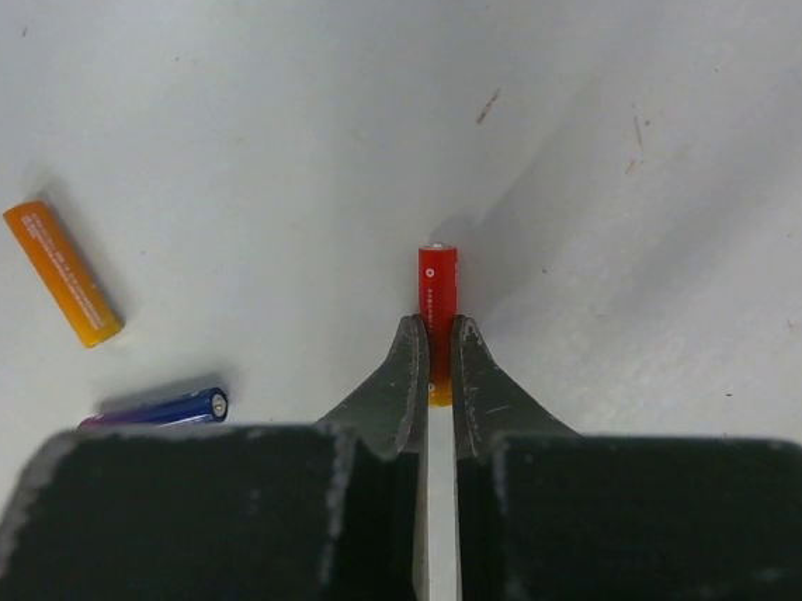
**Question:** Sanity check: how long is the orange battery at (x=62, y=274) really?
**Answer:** 43 millimeters

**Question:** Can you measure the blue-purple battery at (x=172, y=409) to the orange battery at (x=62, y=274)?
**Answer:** 48 millimeters

